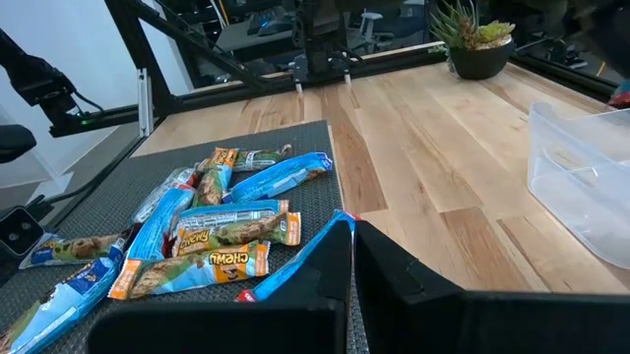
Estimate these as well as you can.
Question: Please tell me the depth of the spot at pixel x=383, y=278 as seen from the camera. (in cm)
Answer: The spot at pixel x=383, y=278 sits about 6.8cm away.

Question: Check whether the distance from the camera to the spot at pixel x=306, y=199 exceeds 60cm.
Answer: no

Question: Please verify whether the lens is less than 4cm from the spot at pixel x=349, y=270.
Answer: no

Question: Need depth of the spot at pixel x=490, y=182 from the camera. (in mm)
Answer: Somewhere near 326mm.

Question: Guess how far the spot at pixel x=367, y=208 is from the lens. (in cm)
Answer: Approximately 32.5cm.

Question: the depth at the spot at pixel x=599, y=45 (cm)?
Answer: Its depth is about 26.0cm.

